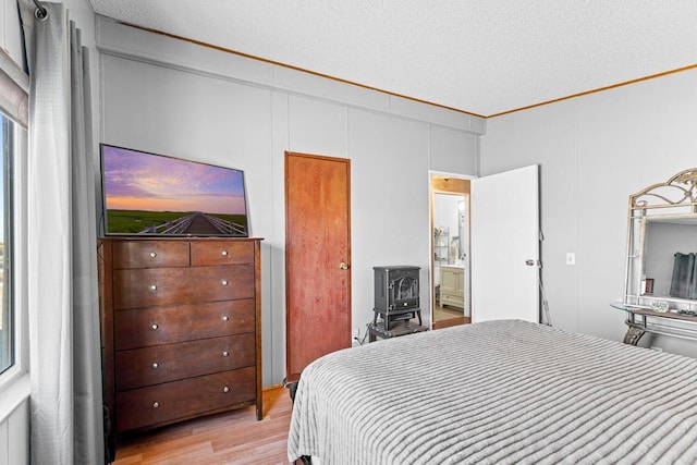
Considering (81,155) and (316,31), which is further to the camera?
(316,31)

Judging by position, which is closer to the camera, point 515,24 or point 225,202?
point 515,24

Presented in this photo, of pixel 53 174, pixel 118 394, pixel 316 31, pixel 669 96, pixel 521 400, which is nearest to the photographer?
pixel 521 400

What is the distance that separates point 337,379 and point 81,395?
1190 mm

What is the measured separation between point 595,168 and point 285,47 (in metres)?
3.02

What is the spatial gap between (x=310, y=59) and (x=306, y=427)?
2624 millimetres

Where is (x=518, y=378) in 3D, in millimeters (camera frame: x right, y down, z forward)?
(673, 576, 1438)

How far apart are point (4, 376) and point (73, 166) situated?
0.91 meters

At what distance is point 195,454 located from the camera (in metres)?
2.12

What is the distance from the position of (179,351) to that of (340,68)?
98.0 inches

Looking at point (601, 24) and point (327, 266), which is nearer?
point (601, 24)

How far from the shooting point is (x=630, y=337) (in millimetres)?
2912

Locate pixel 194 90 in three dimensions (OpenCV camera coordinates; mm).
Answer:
(-1191, -1094, 2814)

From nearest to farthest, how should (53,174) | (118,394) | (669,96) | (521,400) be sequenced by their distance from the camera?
(521,400), (53,174), (118,394), (669,96)

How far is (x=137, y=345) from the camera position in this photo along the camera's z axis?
214 cm

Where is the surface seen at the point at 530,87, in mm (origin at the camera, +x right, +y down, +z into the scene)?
(1727, -1371, 3447)

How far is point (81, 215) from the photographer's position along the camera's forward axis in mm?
1685

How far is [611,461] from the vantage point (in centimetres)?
93

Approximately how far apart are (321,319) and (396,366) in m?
1.87

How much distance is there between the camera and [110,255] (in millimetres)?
2055

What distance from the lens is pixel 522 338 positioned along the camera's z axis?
202 cm

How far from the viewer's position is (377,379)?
142cm

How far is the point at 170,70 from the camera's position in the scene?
273 centimetres
